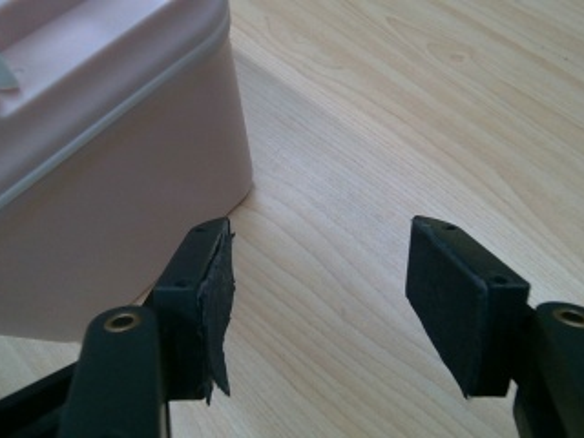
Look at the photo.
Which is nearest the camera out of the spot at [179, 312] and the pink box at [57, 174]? the spot at [179, 312]
